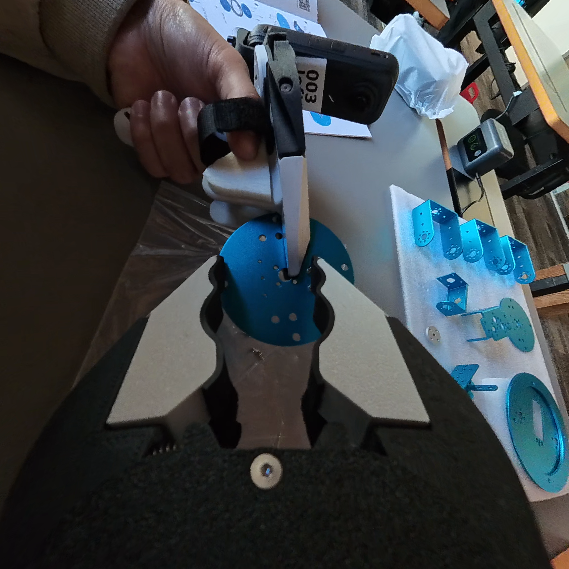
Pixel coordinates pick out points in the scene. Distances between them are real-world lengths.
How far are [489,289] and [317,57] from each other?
1.269 feet

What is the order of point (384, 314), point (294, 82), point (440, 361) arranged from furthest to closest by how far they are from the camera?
1. point (440, 361)
2. point (294, 82)
3. point (384, 314)

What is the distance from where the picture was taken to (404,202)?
0.374m

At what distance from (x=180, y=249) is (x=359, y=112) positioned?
0.181m

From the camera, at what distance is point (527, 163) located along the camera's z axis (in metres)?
1.685

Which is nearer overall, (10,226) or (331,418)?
(331,418)

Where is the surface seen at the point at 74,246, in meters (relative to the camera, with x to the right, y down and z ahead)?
(-0.141, -0.025, 0.171)

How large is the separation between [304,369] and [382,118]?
41.1cm

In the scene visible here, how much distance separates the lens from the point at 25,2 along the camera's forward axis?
16.1cm

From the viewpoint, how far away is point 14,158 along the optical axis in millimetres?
170

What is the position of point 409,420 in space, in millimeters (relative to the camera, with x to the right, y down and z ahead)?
(29, 31, 63)

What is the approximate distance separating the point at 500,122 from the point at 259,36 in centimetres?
162.9

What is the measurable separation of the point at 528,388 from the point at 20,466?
0.471 metres

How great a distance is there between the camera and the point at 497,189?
0.564m

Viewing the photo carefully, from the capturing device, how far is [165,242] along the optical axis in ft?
0.660

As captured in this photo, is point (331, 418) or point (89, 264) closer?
point (331, 418)

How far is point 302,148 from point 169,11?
0.121m

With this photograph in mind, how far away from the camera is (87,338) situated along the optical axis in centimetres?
15.8

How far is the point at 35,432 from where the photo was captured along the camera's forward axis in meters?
0.135

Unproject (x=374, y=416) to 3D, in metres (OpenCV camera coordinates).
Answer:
(0.021, 0.031, 0.063)

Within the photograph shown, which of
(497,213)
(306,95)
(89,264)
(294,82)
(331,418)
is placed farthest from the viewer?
(497,213)

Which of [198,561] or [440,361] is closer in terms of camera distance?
[198,561]

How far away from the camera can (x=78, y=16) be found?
0.527 feet
